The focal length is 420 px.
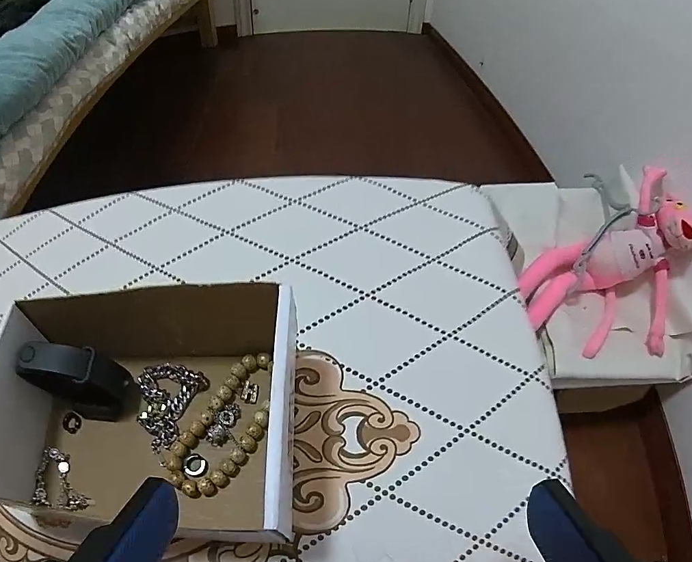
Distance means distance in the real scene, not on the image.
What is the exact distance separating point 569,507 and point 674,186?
77.1 cm

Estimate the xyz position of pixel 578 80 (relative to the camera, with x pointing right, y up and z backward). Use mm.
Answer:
(549, 519, -835)

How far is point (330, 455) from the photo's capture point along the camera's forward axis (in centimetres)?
22.3

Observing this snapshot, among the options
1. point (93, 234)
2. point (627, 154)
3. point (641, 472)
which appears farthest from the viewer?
point (627, 154)

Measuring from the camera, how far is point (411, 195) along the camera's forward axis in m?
0.366

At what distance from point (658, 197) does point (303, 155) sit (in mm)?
895

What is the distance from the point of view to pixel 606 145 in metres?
0.772

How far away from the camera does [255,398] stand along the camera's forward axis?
0.238 metres

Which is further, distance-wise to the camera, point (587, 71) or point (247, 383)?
point (587, 71)

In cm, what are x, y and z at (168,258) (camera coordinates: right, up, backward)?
(-13.9, 2.2, -31.3)

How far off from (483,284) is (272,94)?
135.0cm

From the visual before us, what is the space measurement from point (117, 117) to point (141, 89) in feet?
0.762

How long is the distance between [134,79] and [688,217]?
2007 mm

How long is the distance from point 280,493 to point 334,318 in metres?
0.143

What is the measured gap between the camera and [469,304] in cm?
29.3

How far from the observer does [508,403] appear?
0.804 ft

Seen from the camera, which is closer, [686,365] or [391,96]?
[686,365]

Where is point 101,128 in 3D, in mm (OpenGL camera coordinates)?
(-892, 613, -1314)

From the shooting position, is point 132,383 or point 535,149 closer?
point 132,383

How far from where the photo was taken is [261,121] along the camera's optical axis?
1284mm

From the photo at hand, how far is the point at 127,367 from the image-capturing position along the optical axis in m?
0.247

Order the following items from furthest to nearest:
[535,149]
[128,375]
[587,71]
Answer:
[535,149] > [587,71] > [128,375]

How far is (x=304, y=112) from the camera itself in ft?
4.340
